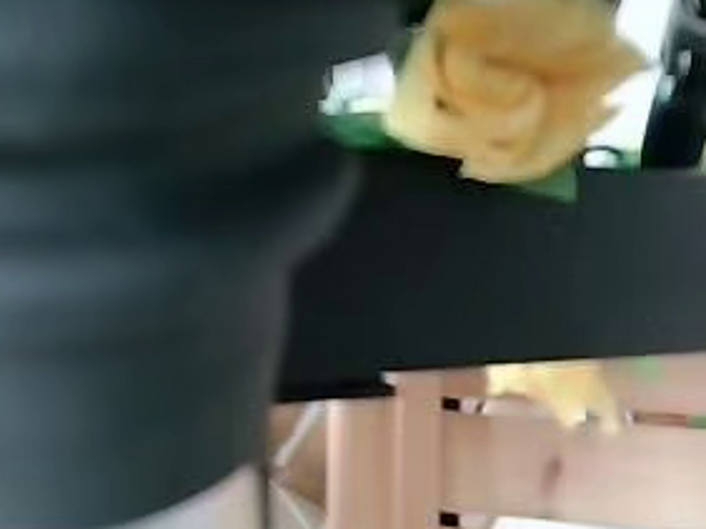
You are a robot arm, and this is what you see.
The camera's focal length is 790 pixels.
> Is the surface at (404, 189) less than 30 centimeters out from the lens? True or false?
True.
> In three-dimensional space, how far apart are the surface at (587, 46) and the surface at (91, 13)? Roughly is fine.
8 centimeters.
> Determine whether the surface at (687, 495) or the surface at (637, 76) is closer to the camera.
The surface at (637, 76).
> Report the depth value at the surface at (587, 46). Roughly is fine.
11 centimeters.
